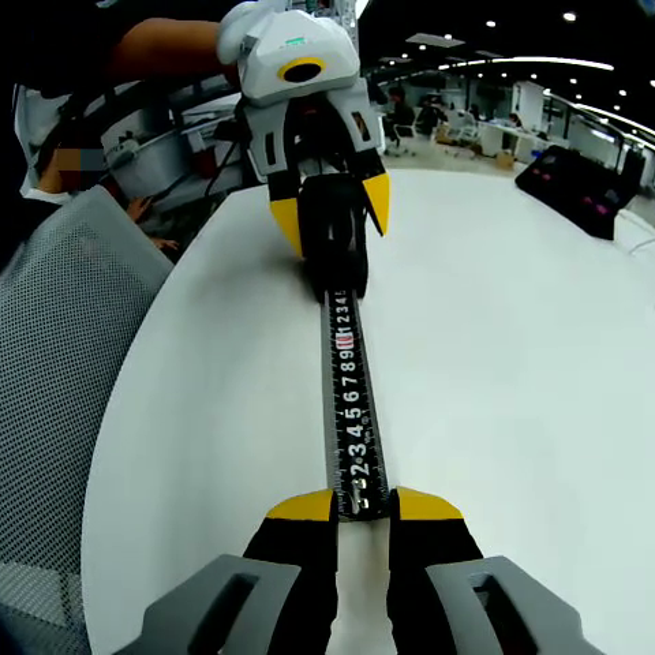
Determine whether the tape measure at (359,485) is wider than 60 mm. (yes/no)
no
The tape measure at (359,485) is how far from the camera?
118 mm
